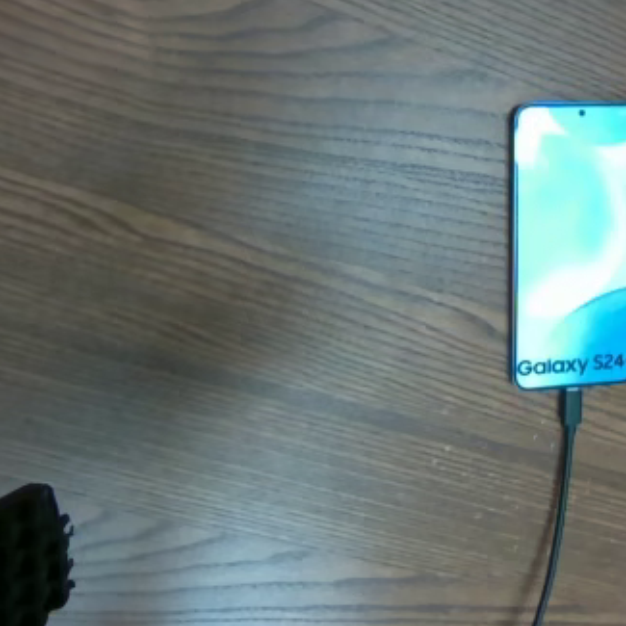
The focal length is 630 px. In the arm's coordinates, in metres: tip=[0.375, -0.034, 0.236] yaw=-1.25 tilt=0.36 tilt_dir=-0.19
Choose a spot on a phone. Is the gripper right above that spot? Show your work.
Phone: pixel (580, 139)
Going straight down, the gripper lands at: (281, 298)
Offset right in the image: about 0.159 m
Offset up in the image: about 0.085 m
Image right, in the arm's axes = (cos(yaw), sin(yaw)) = (cos(-1.25), sin(-1.25)) = (0.315, -0.949)
Image up, in the arm's axes = (-sin(yaw), cos(yaw)) = (0.949, 0.315)
Move = offset right * image right + offset up * image up = 0.159 * (0.315, -0.949) + 0.085 * (0.949, 0.315) = (0.131, -0.124) m
Target = tip + move = (0.375, -0.034) + (0.131, -0.124) = (0.506, -0.158) m
Distance to move = sqrt(0.131^2 + (-0.124)^2) = 0.180 m
Lined up (within 0.02 m)? 0.180 >= 0.02, so no
